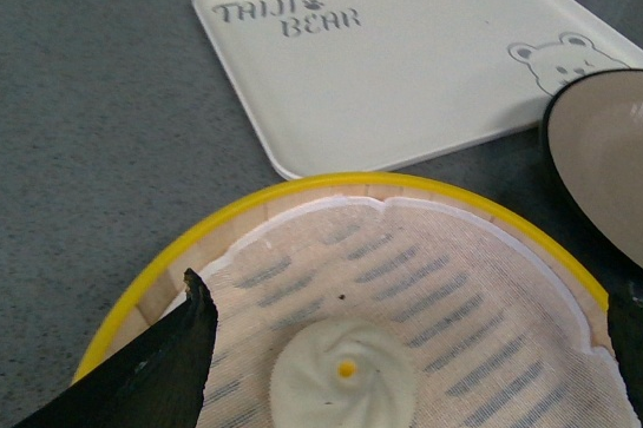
Before approaching the bun seen at (x=343, y=392), how far must I move horizontally and vertically to be lined up (m)? Roughly is fine. Just the number. Use signs: + is right and down.
Answer:
(-0.02, +0.08)
Does the bear drawing seen at (x=568, y=60) lie left or right of the jaws?
Answer:
right
Depth to the bun seen at (x=343, y=392), please. Use m. Roughly is fine. Just the number.
Answer:
0.17
